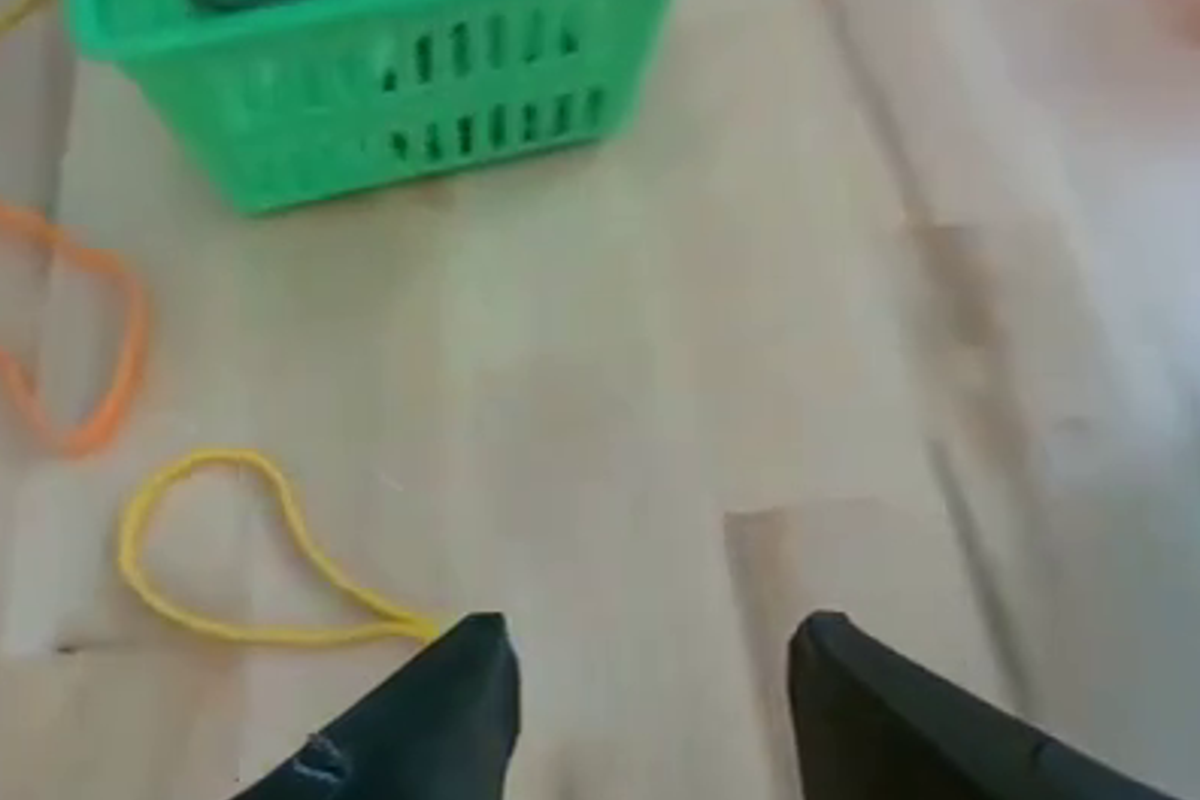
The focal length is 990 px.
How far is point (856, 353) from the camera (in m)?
0.20
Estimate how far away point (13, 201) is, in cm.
21.6
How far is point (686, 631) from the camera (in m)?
0.17
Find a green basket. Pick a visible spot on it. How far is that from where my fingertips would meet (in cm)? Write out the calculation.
Where the fingertips would meet: at (670, 661), depth ≈ 10.9 cm
Green basket: at (462, 65), depth ≈ 18.7 cm
Forward = object depth - fingertip depth = 18.7 - 10.9 = 7.8 cm
Right of the fingertips ≈ -3.2 cm
Down from the fingertips ≈ -10.0 cm
Distance = √(forward² + right² + down²) = √(7.8² + (-3.2)² + (-10.0)²) = 13.1 cm
